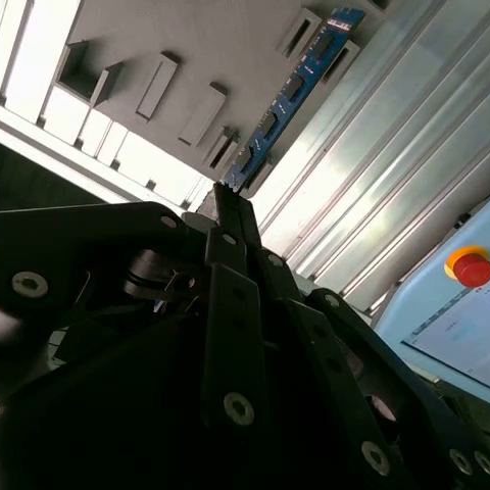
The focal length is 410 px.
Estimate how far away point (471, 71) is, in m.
0.322
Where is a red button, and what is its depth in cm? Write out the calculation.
Pixel: (473, 271)
Edges: (460, 257), (486, 283)
Size in pixels = √((486 − 460)² + (283 − 257)²) = 37 px
Actual size ≈ 3.0 cm
Depth = focal length × actual size / size in pixels = 410 × 3.0 / 37 = 33.2 cm
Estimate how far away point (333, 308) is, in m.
0.119
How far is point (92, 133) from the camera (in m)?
0.381
